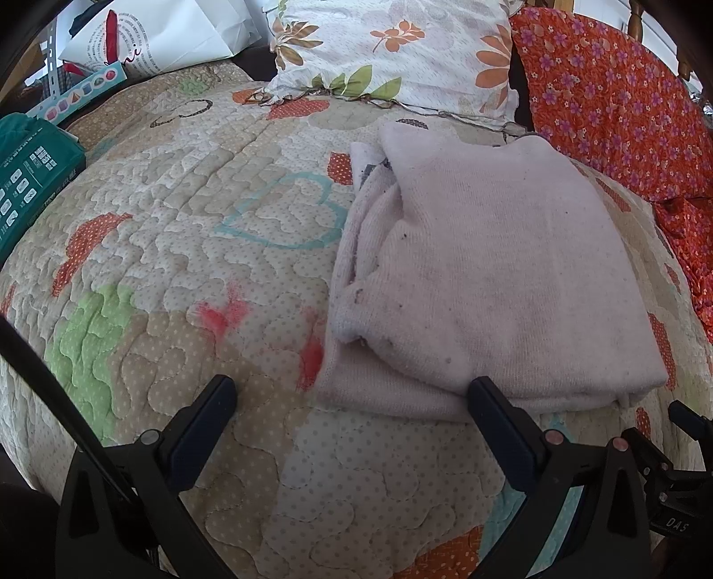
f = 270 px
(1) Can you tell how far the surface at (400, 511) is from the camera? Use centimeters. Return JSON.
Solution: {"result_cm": 8.1}
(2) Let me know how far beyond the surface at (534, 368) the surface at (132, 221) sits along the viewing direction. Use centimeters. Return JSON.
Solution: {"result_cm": 6.2}
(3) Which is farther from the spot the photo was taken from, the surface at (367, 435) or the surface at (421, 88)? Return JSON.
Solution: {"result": "surface at (421, 88)"}
